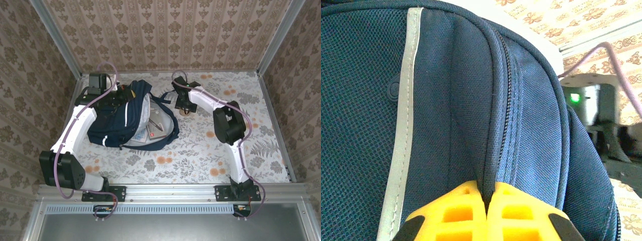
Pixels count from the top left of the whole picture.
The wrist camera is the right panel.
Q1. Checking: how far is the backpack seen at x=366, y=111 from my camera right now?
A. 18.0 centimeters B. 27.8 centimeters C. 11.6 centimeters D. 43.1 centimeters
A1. C. 11.6 centimeters

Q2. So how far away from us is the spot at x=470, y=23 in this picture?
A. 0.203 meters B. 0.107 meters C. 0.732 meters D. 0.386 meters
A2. B. 0.107 meters

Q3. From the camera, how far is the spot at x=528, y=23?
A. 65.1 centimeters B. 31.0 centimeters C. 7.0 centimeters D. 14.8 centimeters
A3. A. 65.1 centimeters

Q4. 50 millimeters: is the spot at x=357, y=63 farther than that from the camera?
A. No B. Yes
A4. B. Yes

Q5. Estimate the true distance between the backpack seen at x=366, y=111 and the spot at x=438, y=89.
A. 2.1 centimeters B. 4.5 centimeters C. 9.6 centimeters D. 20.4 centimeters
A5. B. 4.5 centimeters

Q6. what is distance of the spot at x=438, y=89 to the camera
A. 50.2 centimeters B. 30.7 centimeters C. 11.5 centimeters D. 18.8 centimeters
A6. C. 11.5 centimeters

